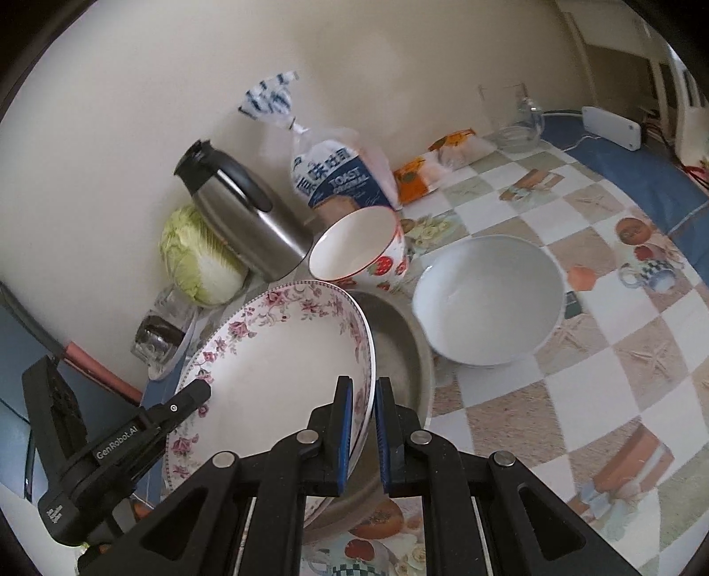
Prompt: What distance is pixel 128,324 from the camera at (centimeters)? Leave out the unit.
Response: 77.7

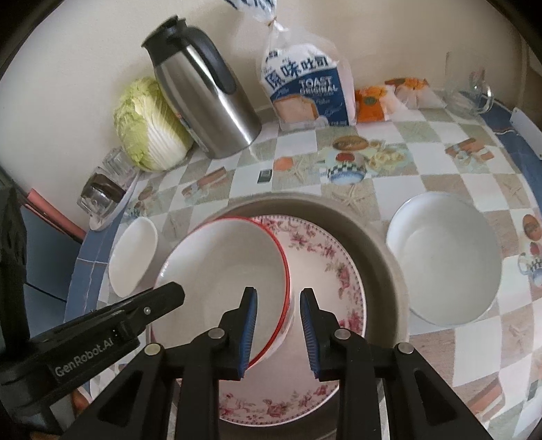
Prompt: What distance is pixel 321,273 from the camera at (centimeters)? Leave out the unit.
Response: 16.8

